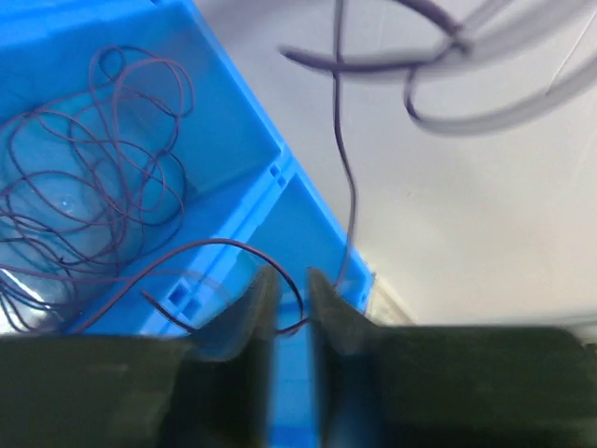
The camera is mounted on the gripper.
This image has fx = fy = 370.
[INFO] depth reading for pixel <15, 105> (cm): 23.2
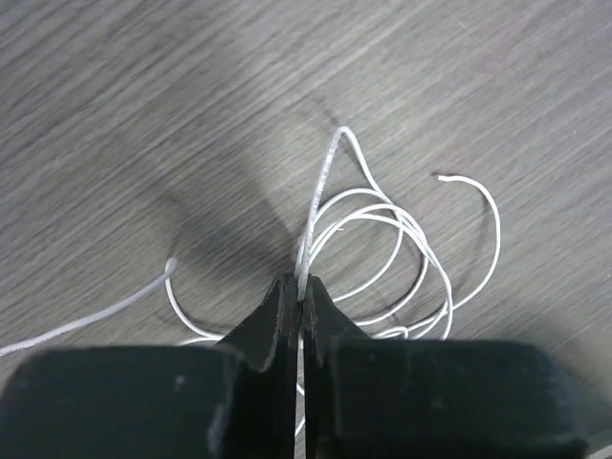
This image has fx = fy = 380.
[INFO] depth reading for pixel <328, 108> (cm): 13.2
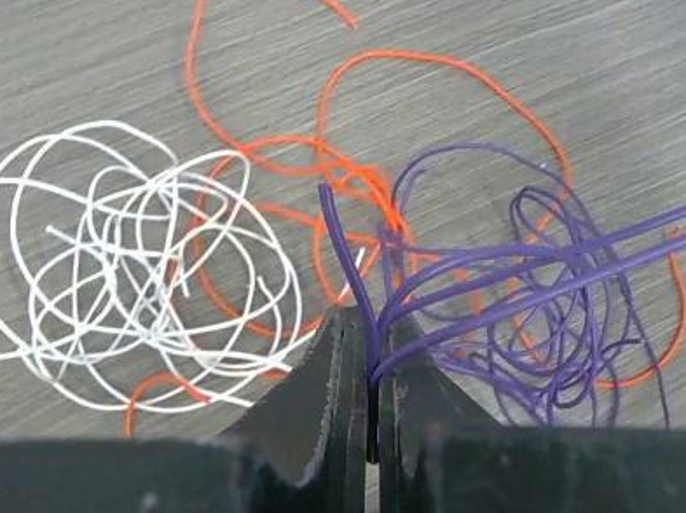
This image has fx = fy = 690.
[INFO] depth reading for pixel <587, 171> (cm): 33.4
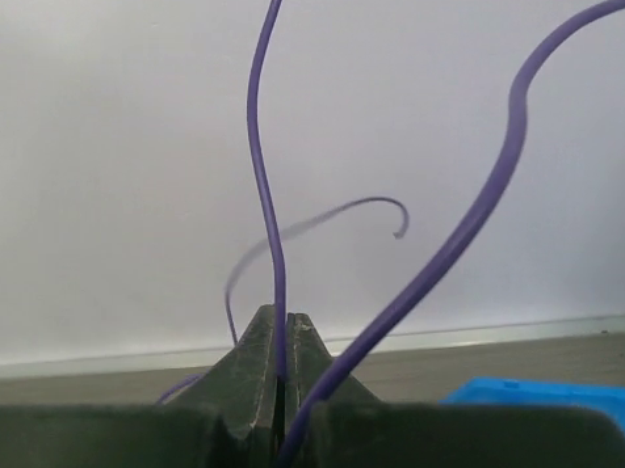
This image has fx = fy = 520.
[INFO] depth reading for pixel <573, 12> (cm): 41.4
